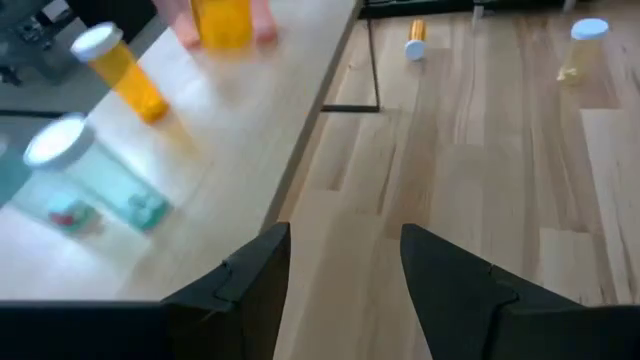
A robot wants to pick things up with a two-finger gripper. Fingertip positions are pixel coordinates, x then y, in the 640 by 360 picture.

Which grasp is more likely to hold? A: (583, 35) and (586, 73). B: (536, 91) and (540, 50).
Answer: A

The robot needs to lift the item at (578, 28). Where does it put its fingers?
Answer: [[540, 56], [618, 50]]

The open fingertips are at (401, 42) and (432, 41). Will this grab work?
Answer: Yes

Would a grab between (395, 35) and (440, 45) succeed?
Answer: Yes

